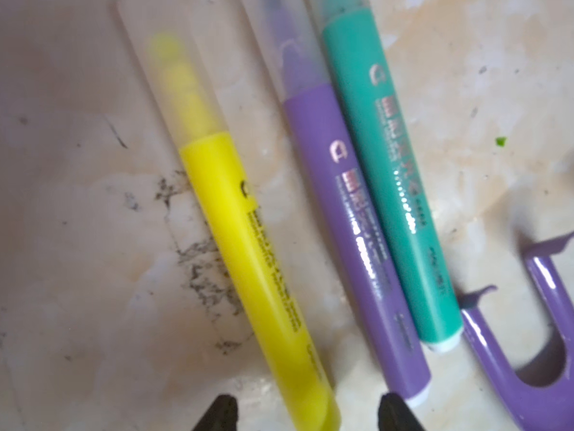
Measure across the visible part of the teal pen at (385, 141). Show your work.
Physical size ≈ 1.5 cm
Edge pixels: (356, 151), (408, 135)
Size in the image = √((408 − 356)² + (151 − 135)²) = 54 px
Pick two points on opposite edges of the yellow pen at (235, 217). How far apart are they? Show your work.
Physical size ≈ 1.5 cm
Edge pixels: (210, 229), (258, 208)
Size in the image = √((258 − 210)² + (229 − 208)²) = 52 px
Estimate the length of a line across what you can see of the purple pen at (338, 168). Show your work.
Physical size ≈ 1.5 cm
Edge pixels: (309, 179), (358, 162)
Size in the image = √((358 − 309)² + (179 − 162)²) = 52 px
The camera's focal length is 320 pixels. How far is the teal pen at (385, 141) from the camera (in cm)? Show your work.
Distance = focal length × physical size ÷ size in the image = 320 × 1.5 ÷ 54 = 8.9 cm
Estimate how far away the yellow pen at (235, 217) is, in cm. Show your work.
Distance = focal length × physical size ÷ size in the image = 320 × 1.5 ÷ 52 = 9.2 cm
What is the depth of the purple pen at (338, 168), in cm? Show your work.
Distance = focal length × physical size ÷ size in the image = 320 × 1.5 ÷ 52 = 9.2 cm
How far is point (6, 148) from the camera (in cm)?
8.9
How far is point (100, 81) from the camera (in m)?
0.090
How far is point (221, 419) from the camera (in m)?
0.082
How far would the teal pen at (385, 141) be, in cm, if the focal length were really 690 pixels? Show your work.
Distance = focal length × physical size ÷ size in the image = 690 × 1.5 ÷ 54 = 19.2 cm
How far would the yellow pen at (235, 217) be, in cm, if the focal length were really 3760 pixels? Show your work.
Distance = focal length × physical size ÷ size in the image = 3760 × 1.5 ÷ 52 = 108.5 cm
